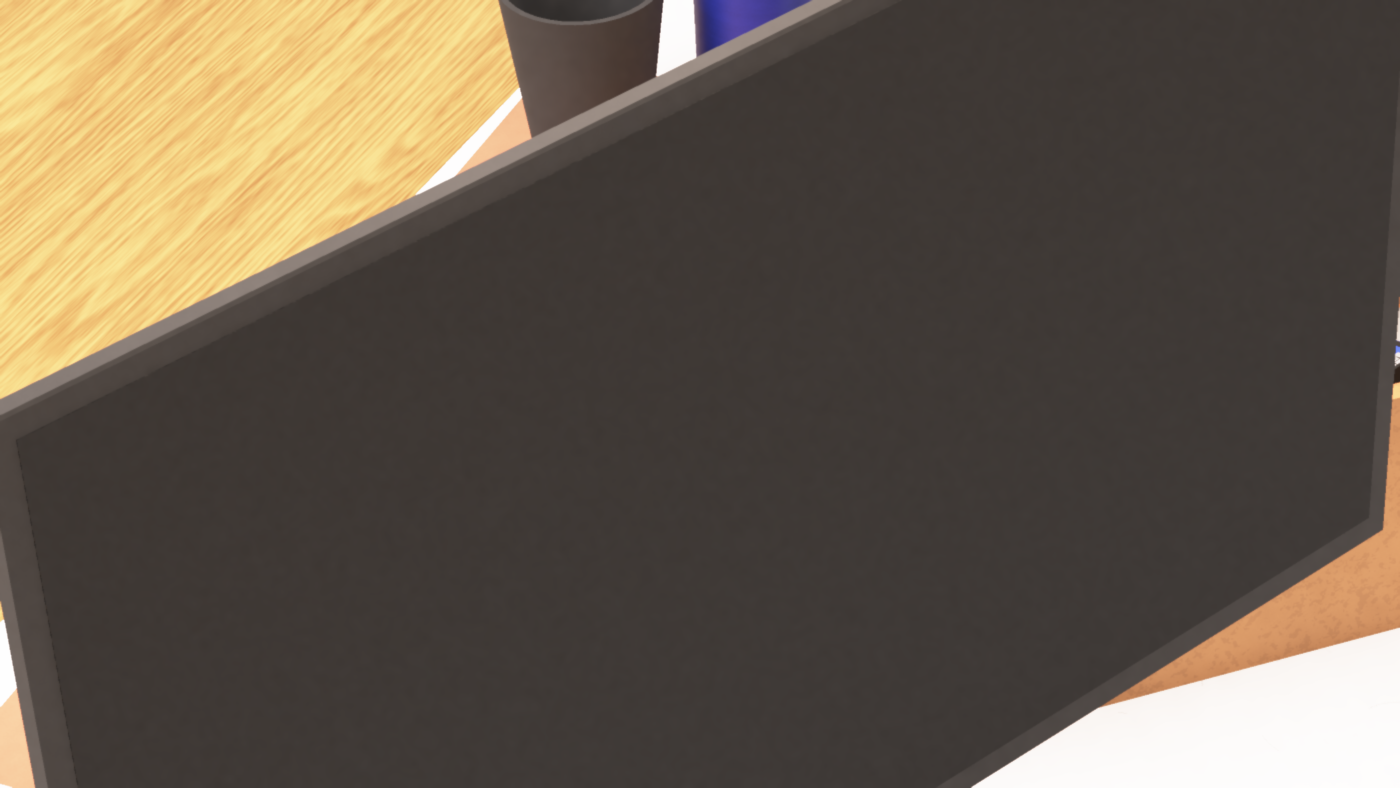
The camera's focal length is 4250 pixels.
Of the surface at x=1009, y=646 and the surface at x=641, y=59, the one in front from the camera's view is the surface at x=1009, y=646.
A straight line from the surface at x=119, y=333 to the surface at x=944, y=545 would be 1.67 metres long.
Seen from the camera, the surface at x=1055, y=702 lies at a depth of 1.49 metres.
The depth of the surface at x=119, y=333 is 3.00 metres.
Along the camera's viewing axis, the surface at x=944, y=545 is 1.40 metres out.
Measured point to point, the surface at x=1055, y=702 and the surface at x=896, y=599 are 0.12 metres apart.
